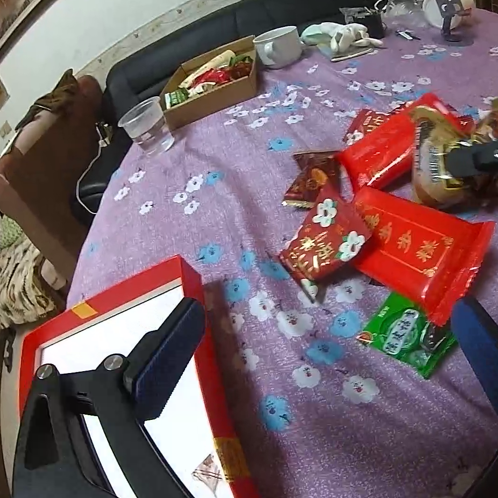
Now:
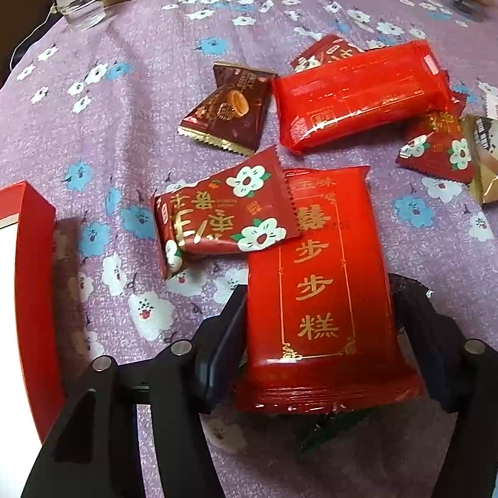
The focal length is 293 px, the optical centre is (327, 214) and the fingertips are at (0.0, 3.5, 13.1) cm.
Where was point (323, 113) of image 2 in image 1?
[376, 167]
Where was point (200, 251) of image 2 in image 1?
[322, 275]
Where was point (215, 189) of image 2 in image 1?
[310, 231]
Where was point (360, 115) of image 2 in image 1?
[401, 161]
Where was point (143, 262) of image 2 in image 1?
[283, 293]
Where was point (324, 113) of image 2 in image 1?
[377, 166]
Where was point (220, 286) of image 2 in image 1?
[339, 291]
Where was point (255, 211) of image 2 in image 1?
[341, 232]
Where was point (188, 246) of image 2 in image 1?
[314, 276]
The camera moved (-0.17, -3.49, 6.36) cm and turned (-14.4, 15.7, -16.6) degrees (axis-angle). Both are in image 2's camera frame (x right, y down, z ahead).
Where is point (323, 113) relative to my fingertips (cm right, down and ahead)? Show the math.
Same point in image 1: (376, 167)
Lens distortion: too large to triangulate
Depth ≈ 15.2 cm
Right of the camera ≈ -0.2 cm
Down from the camera ≈ -5.4 cm
Offset = (right, down, depth) − fingertips = (-0.2, -5.4, 15.2) − (0.0, 3.5, 13.1) = (-0.2, -8.9, 2.1) cm
Between the fingers? no
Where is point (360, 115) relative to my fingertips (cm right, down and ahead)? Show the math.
Same point in image 1: (401, 161)
Lens distortion: too large to triangulate
Depth ≈ 15.1 cm
Right of the camera ≈ 1.8 cm
Down from the camera ≈ -5.3 cm
Offset = (right, down, depth) − fingertips = (1.8, -5.3, 15.1) − (0.0, 3.5, 13.1) = (1.8, -8.8, 2.0) cm
Between the fingers? no
